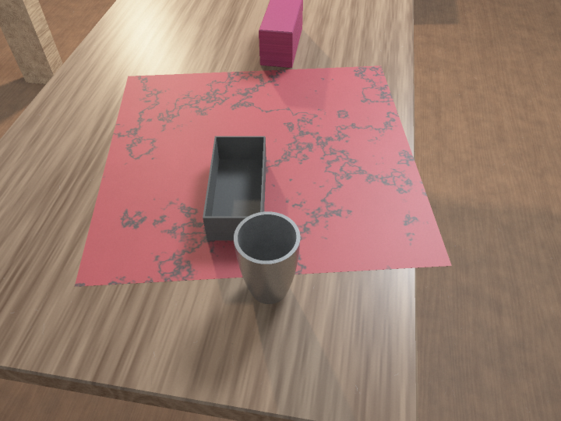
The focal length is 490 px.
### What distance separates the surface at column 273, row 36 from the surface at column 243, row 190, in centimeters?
25.7

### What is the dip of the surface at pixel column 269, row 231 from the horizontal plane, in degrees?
86

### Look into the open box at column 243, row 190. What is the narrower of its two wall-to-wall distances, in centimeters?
5.4

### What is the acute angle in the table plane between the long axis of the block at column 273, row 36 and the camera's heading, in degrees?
10

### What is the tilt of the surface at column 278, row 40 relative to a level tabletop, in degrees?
90

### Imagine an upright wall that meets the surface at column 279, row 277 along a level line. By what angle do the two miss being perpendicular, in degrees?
86

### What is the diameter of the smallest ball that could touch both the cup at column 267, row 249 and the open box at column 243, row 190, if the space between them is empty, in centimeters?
3.2

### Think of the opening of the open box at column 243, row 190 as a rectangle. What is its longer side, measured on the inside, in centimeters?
11.9

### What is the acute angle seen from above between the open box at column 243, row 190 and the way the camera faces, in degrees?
1

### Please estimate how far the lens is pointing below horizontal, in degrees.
49

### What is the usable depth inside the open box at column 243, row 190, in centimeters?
3.4

